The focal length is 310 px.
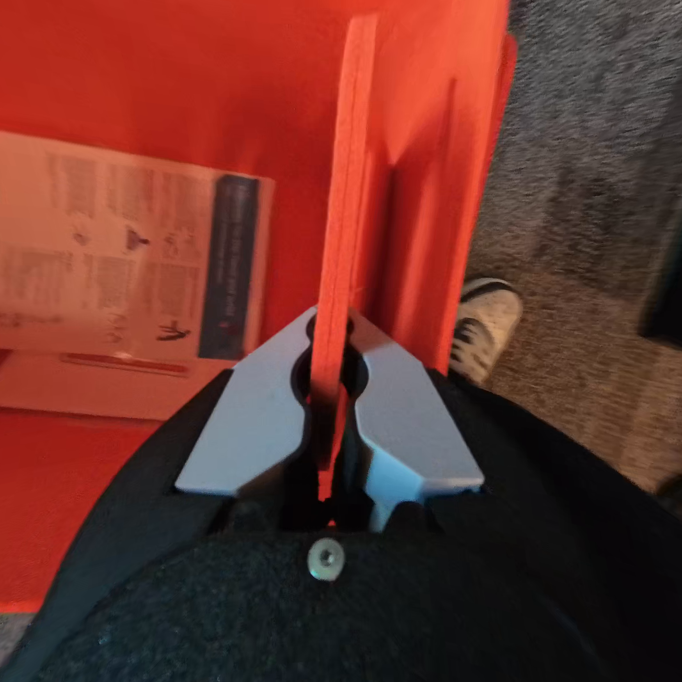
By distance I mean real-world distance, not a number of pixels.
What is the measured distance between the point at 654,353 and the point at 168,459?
2.250 ft

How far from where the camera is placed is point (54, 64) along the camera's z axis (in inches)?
6.98

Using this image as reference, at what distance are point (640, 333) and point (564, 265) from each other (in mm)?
173

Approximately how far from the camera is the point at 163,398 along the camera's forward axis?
27.9 cm

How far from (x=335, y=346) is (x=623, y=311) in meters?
0.580

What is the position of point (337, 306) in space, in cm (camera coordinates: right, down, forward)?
(-0.1, -1.0, 9.6)

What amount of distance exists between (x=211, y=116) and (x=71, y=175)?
134mm

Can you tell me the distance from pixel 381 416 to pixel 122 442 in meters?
0.250

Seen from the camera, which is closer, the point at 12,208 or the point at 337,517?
the point at 337,517

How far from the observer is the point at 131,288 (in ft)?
0.912

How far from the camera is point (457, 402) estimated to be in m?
0.085

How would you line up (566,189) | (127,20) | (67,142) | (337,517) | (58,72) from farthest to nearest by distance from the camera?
(566,189)
(67,142)
(58,72)
(127,20)
(337,517)

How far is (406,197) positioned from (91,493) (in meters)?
0.261

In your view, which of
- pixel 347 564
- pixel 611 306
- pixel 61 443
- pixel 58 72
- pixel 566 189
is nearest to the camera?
pixel 347 564

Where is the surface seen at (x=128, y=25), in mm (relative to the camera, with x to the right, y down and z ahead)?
(-110, -163, 160)

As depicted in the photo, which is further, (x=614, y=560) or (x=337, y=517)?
(x=614, y=560)

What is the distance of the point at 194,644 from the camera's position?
0.041m

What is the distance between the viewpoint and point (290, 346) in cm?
10.5

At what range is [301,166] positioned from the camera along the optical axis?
0.263 m

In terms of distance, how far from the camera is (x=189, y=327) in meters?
0.293

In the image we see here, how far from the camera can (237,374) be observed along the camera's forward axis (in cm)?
9.2

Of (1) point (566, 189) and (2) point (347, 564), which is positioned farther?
(1) point (566, 189)

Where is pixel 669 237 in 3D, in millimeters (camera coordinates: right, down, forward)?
(490, -155, 488)
